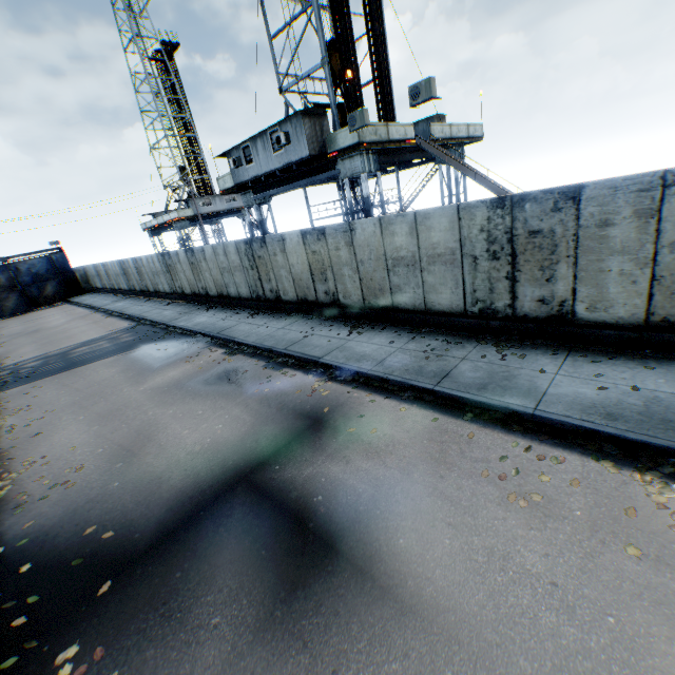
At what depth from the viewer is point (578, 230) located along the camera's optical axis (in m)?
6.87

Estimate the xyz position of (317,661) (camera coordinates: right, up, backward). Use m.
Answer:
(-0.20, -3.29, -3.42)

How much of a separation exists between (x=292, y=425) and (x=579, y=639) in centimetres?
538

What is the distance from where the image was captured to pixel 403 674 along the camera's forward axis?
10.5ft

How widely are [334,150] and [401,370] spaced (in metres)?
12.4

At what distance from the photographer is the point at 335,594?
3982 millimetres

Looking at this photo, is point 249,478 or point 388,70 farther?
point 388,70

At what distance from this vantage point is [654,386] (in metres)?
5.89

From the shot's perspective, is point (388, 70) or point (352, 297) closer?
point (352, 297)

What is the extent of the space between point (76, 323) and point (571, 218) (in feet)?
101

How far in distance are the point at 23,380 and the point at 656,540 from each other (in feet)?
66.3

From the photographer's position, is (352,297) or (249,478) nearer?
(249,478)

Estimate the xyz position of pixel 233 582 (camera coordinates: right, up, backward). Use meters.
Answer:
(-1.34, -3.17, -4.36)

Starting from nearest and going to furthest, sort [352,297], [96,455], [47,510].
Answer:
[47,510] → [96,455] → [352,297]

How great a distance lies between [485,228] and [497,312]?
2144mm

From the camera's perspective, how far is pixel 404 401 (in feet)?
24.1

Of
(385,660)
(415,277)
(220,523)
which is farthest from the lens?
(415,277)

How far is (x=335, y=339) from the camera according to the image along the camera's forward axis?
36.2ft

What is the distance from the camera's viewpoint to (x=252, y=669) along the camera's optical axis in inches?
137

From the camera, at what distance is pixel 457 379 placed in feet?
24.2

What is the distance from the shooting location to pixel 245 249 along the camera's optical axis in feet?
51.2

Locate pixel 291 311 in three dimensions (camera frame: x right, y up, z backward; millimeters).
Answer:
(-2023, 1139, -14883)

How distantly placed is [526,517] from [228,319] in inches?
577
